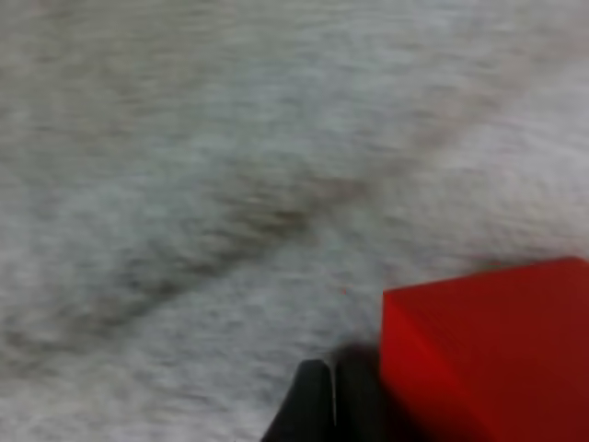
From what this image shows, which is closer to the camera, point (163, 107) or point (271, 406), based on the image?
point (163, 107)

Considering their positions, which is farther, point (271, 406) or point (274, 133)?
point (271, 406)

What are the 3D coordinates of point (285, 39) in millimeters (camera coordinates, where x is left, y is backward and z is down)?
(3, -90, -31)

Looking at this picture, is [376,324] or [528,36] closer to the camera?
[528,36]

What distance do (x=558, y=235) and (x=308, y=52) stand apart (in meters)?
0.055

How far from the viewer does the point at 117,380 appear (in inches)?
5.03

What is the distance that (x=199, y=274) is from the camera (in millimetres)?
112

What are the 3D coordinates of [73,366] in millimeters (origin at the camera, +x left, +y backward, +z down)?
(52, -127, 30)

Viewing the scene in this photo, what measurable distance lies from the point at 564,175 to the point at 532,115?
13mm

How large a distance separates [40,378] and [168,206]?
2.24 inches

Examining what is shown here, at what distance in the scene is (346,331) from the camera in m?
0.116

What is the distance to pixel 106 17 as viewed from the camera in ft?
0.298

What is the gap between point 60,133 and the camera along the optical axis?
0.331 ft

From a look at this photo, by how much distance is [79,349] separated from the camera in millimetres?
124

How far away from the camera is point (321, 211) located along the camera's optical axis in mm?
103

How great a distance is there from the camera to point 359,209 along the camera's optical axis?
0.103m

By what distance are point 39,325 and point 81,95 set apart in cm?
5.4

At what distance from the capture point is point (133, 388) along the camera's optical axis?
0.128 meters

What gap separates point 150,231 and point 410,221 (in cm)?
5.0

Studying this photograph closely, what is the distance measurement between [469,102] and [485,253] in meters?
0.029

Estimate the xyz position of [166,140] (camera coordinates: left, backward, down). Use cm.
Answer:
(2.5, -10.0, -1.6)
